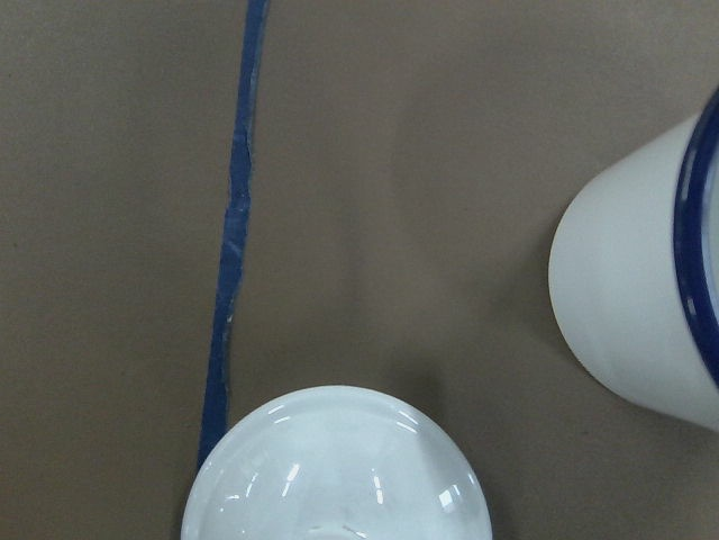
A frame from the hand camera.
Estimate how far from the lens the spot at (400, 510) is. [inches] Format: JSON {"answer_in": 7.0}
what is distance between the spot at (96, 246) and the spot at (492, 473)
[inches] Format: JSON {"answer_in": 6.9}
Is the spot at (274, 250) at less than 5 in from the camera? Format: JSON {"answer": false}
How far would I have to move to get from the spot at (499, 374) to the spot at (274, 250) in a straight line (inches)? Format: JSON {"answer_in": 3.9}
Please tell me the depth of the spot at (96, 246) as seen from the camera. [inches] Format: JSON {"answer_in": 8.1}
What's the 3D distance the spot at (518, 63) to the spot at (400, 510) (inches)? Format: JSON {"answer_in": 6.8}
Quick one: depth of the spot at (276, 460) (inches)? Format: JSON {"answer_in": 7.1}
